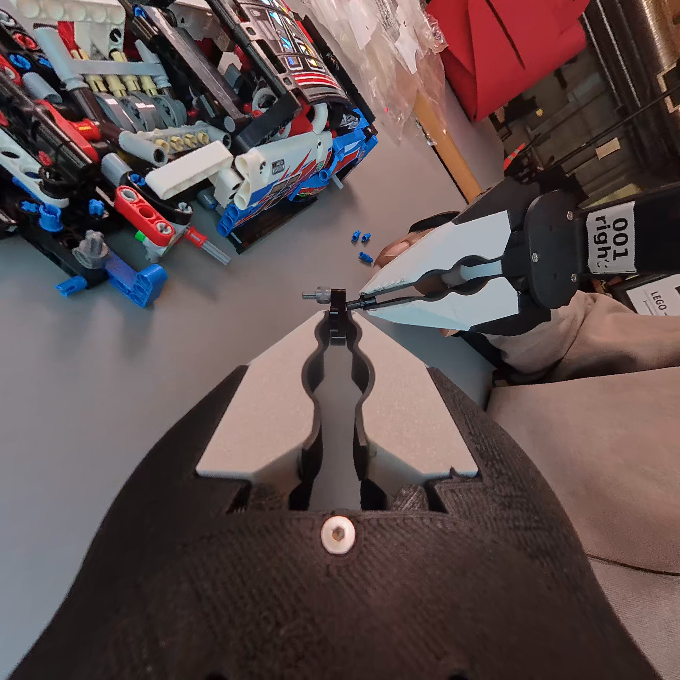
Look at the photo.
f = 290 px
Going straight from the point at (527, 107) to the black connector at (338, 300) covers 4485 mm.
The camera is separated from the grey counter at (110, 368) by 110 mm.
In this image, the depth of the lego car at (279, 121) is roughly 138 mm.
